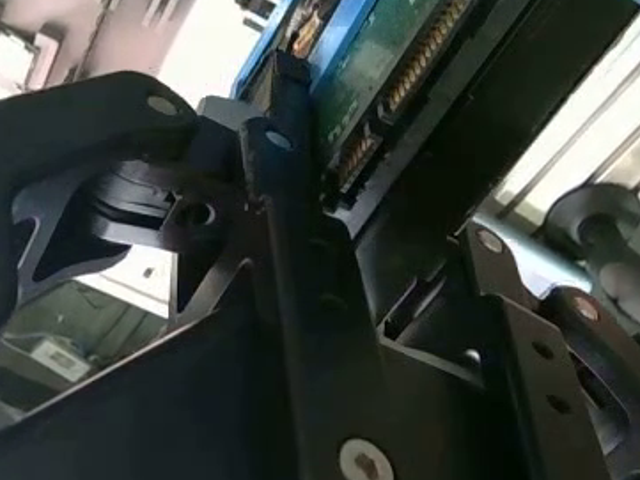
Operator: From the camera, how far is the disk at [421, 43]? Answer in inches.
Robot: 4.2 inches
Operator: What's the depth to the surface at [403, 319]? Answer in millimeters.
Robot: 126 millimeters
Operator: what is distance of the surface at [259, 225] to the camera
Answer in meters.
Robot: 0.095 meters
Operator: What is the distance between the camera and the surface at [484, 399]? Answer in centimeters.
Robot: 9.2 centimeters
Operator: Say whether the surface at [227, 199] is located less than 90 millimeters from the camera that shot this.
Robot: no
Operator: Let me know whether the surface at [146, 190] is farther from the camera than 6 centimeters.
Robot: yes
